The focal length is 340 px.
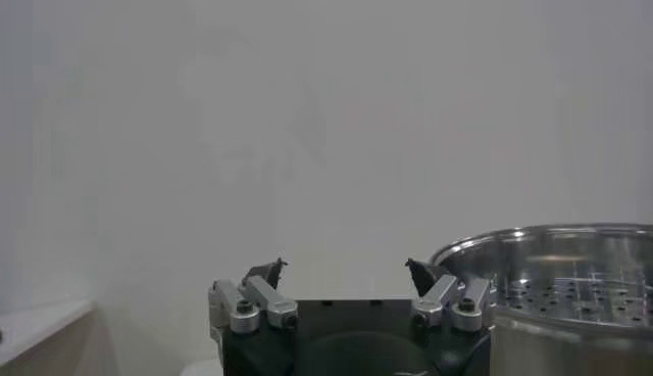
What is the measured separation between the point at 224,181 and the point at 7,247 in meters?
0.451

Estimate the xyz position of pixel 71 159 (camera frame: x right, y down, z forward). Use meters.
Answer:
(-0.493, -0.057, 0.639)

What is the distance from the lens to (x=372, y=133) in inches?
25.84

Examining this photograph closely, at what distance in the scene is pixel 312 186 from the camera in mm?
667

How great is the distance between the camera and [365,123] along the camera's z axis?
653mm

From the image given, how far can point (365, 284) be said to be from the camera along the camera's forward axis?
70.1 cm

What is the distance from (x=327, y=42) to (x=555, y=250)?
50.5 centimetres

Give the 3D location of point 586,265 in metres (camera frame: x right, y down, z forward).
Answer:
(0.329, 0.096, 0.423)

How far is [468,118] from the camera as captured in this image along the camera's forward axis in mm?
660

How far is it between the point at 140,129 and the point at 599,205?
3.084ft

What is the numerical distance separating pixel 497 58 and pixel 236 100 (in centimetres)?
51.1

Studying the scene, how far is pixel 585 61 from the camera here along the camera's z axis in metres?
0.656

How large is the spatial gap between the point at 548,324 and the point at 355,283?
488 millimetres

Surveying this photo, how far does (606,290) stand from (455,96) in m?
0.405

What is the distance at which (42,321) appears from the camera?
0.608 metres

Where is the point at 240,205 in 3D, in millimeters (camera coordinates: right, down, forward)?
(-175, 33, 667)

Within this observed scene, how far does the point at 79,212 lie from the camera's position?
65.5 centimetres

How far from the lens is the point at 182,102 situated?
0.633 meters
